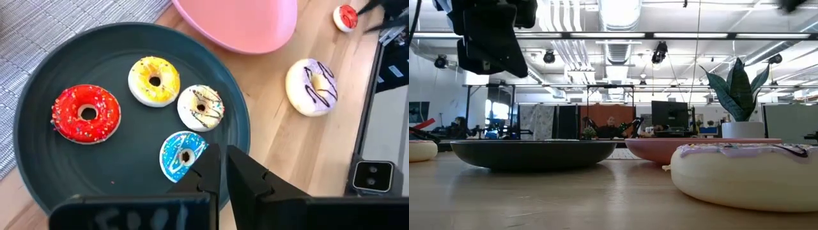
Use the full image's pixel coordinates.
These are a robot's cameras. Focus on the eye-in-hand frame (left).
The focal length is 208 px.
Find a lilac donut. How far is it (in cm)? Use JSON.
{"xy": [314, 86], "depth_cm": 28.0}
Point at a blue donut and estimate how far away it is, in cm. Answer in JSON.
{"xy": [183, 155], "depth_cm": 20.0}
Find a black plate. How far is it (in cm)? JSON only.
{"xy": [76, 172], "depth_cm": 17.1}
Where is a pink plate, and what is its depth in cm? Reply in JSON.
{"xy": [242, 23], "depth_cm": 27.7}
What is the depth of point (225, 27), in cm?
26.4
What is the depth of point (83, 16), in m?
0.20
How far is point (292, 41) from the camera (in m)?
0.32
